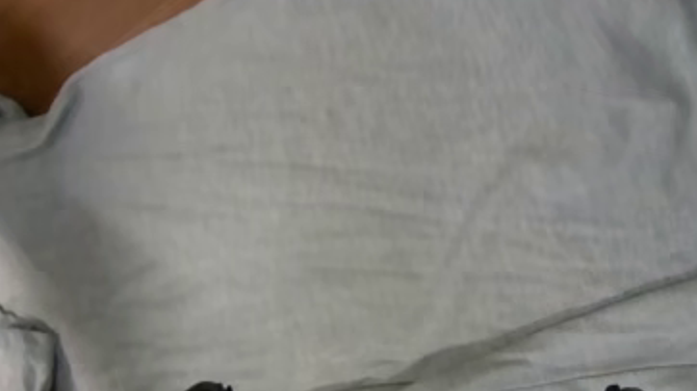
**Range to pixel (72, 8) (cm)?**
38.2 centimetres.

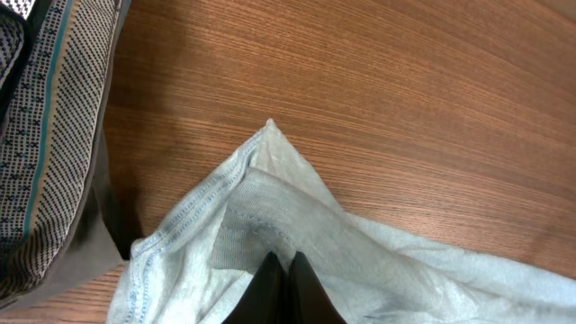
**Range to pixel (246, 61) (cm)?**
21.8 centimetres.

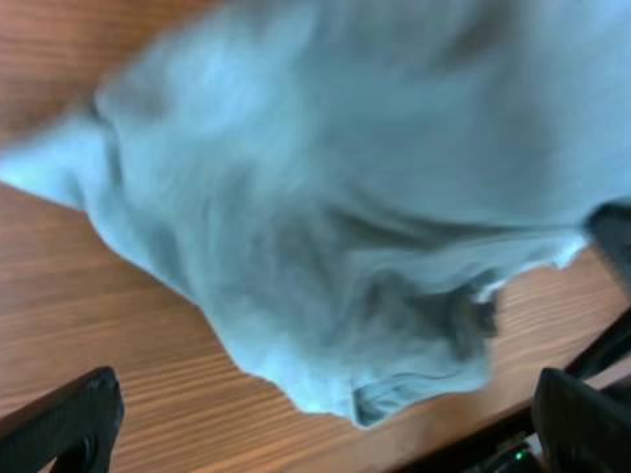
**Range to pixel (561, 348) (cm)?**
41.8 centimetres.

